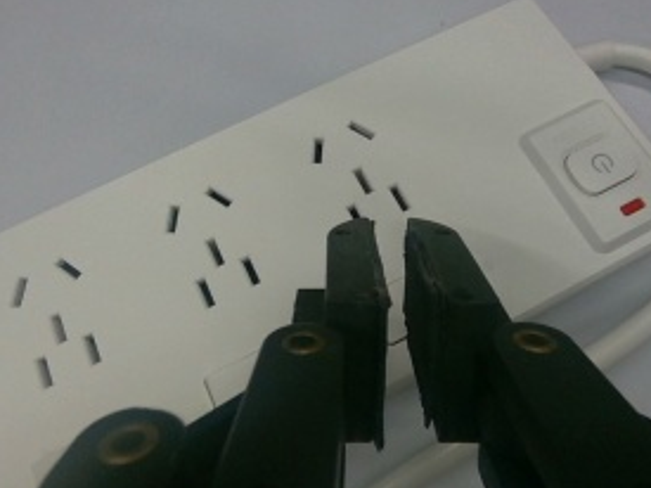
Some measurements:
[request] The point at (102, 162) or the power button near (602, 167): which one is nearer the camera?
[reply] The power button near (602, 167).
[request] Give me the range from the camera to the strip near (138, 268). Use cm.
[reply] Approx. 13.8 cm.
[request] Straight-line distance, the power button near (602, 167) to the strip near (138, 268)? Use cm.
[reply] Approx. 12.5 cm.
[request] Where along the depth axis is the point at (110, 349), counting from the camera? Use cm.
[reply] Approx. 13.1 cm.
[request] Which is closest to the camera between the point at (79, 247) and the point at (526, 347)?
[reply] The point at (526, 347).
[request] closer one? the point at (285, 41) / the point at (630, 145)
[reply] The point at (630, 145).
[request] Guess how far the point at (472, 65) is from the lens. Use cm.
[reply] Approx. 14.8 cm.
